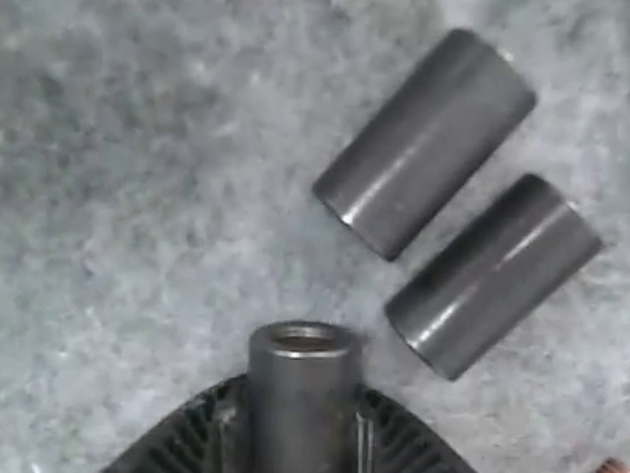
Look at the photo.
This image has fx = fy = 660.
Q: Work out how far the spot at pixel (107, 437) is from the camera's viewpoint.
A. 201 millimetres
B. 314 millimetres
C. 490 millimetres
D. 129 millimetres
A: D. 129 millimetres
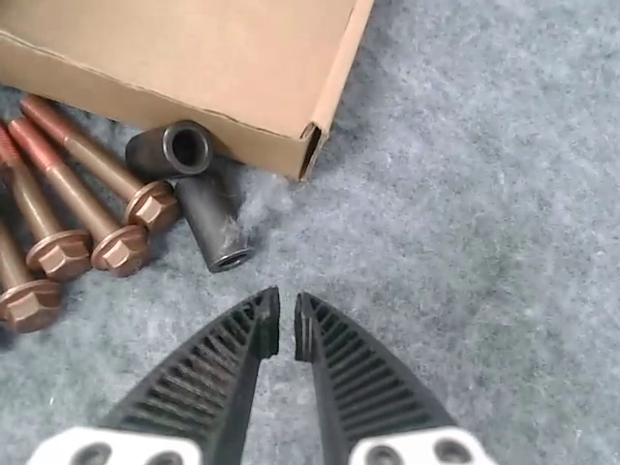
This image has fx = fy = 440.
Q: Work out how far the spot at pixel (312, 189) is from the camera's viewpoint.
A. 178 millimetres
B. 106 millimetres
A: A. 178 millimetres
